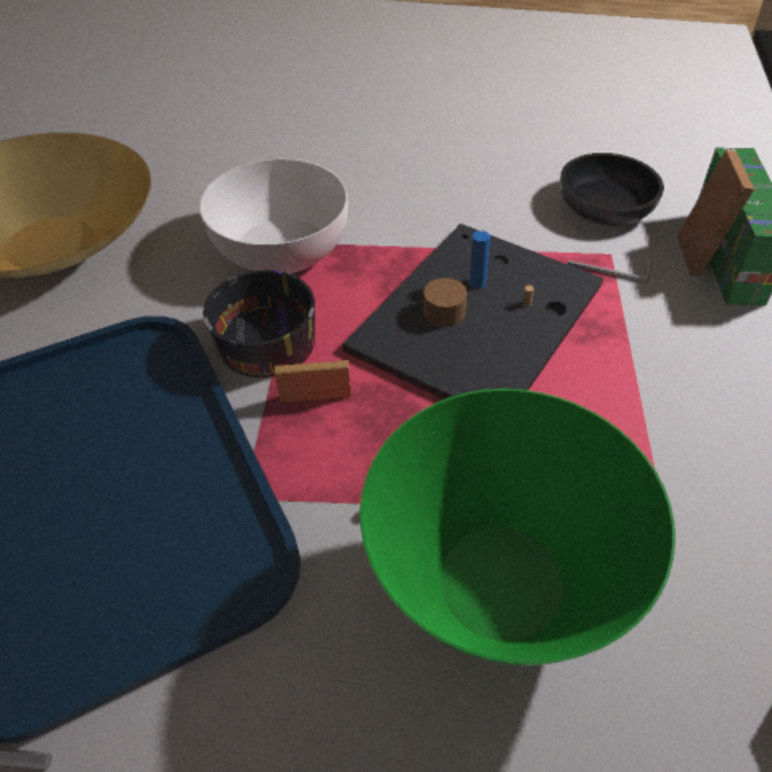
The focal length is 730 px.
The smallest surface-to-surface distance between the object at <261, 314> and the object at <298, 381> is 1.7 centimetres.
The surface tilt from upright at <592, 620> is 29°.
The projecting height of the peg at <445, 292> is 2.2 centimetres.
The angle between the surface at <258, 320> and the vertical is 90°.
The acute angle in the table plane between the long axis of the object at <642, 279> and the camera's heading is 67°.
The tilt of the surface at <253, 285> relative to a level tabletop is 85°.
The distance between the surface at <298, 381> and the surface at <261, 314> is 10.1 centimetres.
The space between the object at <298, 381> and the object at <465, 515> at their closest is 11.4 centimetres.
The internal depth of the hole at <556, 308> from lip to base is 0.7 centimetres.
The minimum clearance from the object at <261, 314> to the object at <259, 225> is 1.7 centimetres.
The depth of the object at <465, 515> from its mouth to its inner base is 8.7 centimetres.
